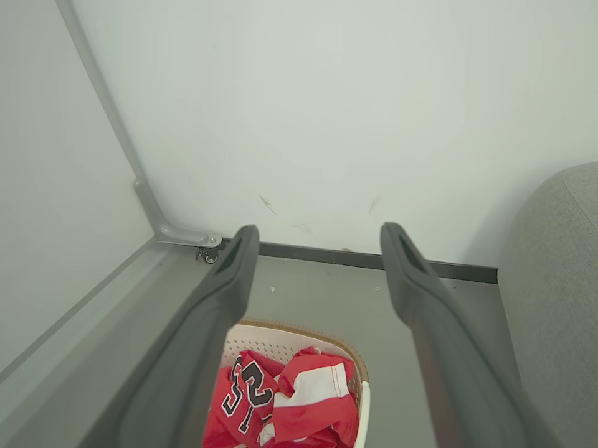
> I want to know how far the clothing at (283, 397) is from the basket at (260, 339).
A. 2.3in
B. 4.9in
B.
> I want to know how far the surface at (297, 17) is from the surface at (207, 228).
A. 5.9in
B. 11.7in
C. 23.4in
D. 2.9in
C.
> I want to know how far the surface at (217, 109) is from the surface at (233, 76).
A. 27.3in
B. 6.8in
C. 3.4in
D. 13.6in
C.
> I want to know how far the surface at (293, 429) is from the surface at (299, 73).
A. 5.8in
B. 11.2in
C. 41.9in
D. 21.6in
D.
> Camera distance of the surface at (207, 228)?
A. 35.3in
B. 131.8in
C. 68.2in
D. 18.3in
A.
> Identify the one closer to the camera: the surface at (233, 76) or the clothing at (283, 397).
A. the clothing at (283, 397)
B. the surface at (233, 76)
A.
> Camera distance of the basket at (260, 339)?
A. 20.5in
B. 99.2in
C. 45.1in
A.
